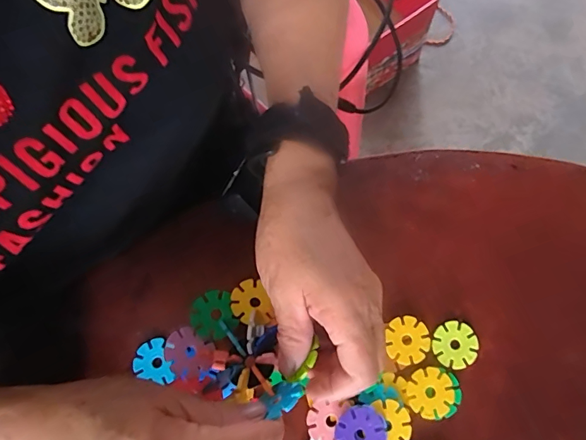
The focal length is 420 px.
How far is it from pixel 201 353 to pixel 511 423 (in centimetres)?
21.2

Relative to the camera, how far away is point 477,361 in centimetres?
28.4

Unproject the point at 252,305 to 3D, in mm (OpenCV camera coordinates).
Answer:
(-26, 56, 284)

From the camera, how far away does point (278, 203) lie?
0.785 ft

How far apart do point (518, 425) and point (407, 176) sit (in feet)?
0.622

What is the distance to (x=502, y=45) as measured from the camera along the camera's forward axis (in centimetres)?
94.5

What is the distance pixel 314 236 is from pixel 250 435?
10.4cm

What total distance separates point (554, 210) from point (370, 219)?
140 mm

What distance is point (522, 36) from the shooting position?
941mm

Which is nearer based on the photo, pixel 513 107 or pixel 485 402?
pixel 485 402

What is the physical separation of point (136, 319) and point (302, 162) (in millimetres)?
167

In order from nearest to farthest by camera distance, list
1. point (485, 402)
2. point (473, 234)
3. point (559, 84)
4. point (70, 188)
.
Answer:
point (70, 188), point (485, 402), point (473, 234), point (559, 84)

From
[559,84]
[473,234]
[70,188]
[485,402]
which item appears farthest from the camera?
[559,84]

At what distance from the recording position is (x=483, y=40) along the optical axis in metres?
0.955

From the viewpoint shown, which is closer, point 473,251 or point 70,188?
point 70,188

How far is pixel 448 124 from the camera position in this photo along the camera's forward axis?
0.909 metres

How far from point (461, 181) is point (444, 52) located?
0.768 m

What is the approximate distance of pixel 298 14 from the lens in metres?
0.266

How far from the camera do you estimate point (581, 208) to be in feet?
1.003

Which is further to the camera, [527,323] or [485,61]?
[485,61]

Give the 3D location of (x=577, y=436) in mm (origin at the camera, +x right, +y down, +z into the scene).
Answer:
(189, 144, 268)

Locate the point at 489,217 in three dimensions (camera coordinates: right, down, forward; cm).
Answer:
(15.0, -0.2, 31.1)

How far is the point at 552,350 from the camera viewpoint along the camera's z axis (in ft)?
0.922
